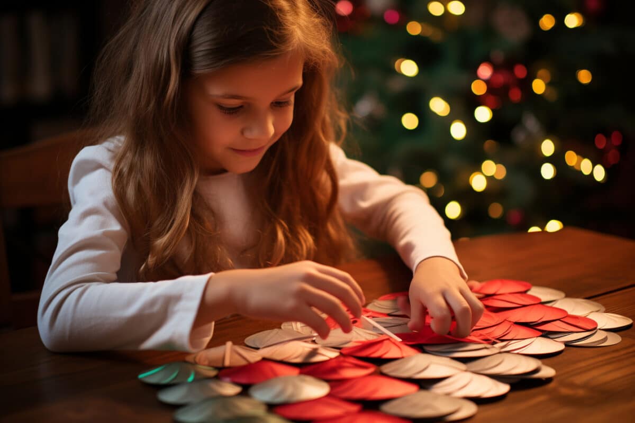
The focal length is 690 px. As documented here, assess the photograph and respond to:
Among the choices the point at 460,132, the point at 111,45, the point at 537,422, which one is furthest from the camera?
the point at 460,132

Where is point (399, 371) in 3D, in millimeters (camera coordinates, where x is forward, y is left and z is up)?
(748, -90, -175)

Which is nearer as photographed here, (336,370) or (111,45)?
(336,370)

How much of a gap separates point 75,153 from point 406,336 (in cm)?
75

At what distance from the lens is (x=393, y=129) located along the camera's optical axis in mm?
2443

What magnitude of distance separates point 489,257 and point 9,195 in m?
0.93

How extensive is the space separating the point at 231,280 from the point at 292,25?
0.43m

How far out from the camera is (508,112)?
2350mm

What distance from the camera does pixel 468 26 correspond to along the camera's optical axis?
2.27 meters

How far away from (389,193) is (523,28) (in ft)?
3.96

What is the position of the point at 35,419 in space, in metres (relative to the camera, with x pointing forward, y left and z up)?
(0.68, 0.28, -0.21)

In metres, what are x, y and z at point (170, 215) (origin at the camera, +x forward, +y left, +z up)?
(1.07, 0.23, -0.01)

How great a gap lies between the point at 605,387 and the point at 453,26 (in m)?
1.72

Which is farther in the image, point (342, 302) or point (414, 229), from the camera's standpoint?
point (414, 229)

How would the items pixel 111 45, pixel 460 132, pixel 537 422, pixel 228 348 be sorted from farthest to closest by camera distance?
pixel 460 132 → pixel 111 45 → pixel 228 348 → pixel 537 422

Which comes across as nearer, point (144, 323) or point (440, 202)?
point (144, 323)

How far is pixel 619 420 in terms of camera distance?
0.65m

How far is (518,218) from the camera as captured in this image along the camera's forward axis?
2369mm

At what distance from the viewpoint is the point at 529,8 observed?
7.54 feet

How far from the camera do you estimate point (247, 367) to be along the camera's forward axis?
0.76 m

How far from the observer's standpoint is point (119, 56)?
1143mm

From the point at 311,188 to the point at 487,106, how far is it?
1.21 m

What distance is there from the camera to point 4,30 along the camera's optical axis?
2.71 m
